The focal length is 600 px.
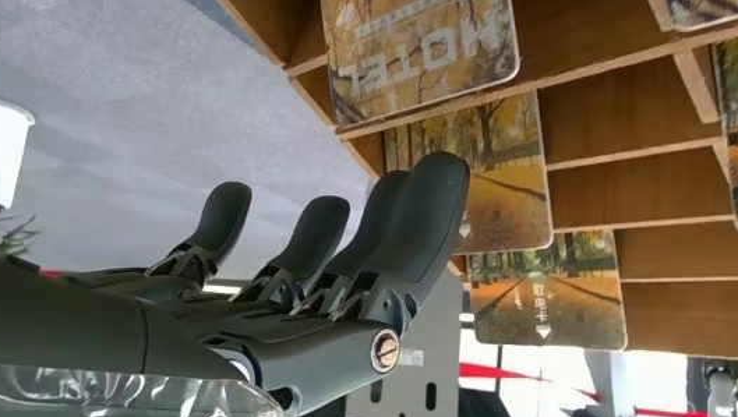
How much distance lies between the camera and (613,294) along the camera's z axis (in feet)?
0.564

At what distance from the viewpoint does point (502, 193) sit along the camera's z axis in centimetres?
15.3

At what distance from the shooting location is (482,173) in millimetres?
157

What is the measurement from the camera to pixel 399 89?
129 millimetres

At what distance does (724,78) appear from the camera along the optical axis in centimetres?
11.9

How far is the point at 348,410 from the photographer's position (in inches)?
40.57

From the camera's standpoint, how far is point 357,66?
136 millimetres

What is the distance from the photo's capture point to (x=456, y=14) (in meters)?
0.118
